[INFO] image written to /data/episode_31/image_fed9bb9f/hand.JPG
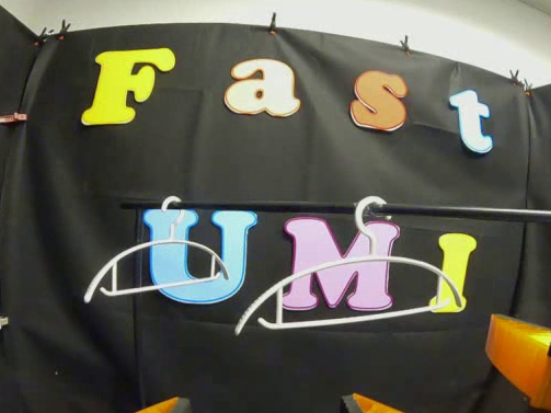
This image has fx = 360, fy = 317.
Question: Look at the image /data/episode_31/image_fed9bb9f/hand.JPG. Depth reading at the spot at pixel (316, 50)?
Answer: Roughly 112.0 cm

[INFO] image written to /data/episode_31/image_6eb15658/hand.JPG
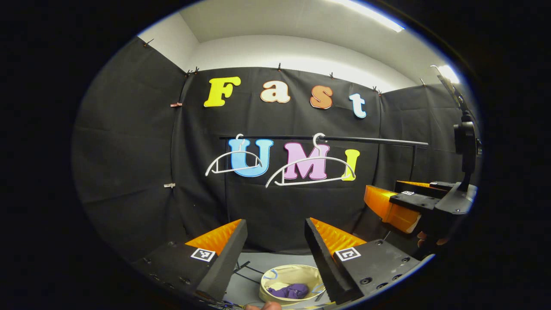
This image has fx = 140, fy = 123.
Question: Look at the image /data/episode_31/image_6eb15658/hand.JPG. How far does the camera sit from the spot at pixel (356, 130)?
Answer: Roughly 103.0 cm

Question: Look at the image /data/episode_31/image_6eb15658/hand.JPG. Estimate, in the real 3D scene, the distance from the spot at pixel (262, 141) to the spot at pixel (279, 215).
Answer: Roughly 66.5 cm

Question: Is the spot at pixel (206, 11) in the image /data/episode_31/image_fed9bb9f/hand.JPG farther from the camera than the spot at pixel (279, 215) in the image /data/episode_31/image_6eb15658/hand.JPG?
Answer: Yes

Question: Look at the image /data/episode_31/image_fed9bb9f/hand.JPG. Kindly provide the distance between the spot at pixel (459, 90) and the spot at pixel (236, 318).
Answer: Roughly 121.4 cm

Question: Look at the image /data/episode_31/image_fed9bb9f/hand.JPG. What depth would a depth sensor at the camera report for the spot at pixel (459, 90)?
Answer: Roughly 114.3 cm

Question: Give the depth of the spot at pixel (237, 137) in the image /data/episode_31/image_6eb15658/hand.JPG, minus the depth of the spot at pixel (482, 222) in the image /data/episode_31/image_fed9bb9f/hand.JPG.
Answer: -36.9 cm

